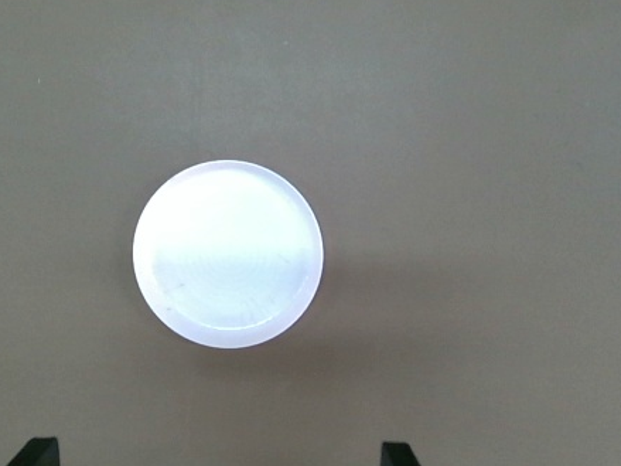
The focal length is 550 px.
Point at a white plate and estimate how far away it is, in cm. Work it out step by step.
Position in the image: (227, 249)
Edges: (133, 254), (321, 254)
Apparent span = 321 - 133 = 188 px
Physical span ~ 18.2 cm
Depth = focal length * physical span / apparent span = 550 * 18.2 / 188 = 53.2 cm
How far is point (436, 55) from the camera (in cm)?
51.2
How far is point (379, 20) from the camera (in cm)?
50.8
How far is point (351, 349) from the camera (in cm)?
55.7
